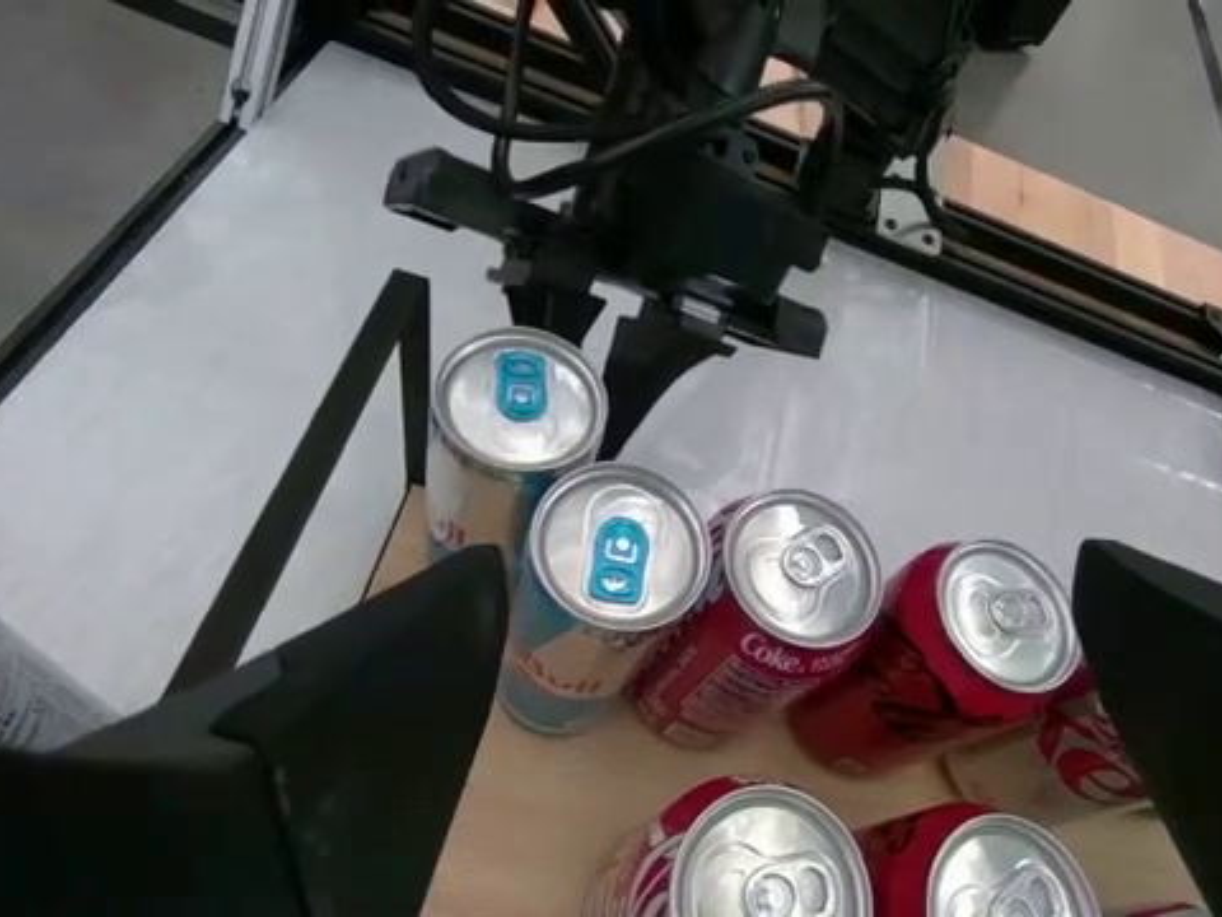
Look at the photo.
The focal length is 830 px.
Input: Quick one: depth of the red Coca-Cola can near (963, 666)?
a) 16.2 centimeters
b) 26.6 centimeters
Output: b
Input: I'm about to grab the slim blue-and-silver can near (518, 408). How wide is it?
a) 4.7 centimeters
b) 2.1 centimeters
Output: a
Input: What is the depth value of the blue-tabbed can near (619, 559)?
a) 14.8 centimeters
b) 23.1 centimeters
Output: b
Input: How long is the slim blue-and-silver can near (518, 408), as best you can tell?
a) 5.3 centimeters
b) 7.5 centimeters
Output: b
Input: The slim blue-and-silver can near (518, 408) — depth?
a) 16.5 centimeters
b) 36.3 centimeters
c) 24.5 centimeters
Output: c
